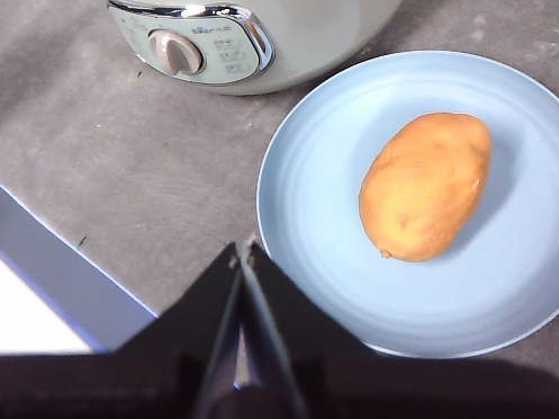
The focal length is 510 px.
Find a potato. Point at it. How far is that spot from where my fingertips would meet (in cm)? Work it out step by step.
Where the fingertips would meet: at (242, 255), depth: about 13.4 cm
Potato: at (426, 184), depth: about 27.2 cm
Forward = object depth - fingertip depth = 27.2 - 13.4 = 13.8 cm
Right of the fingertips: about 9.9 cm
Down from the fingertips: about -1.2 cm
Straight-line distance = sqrt(forward^2 + right^2 + down^2) = sqrt(13.8^2 + 9.9^2 + (-1.2)^2) = 17.0 cm
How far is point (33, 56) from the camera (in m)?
0.52
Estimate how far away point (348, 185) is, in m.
0.35
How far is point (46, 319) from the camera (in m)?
0.39
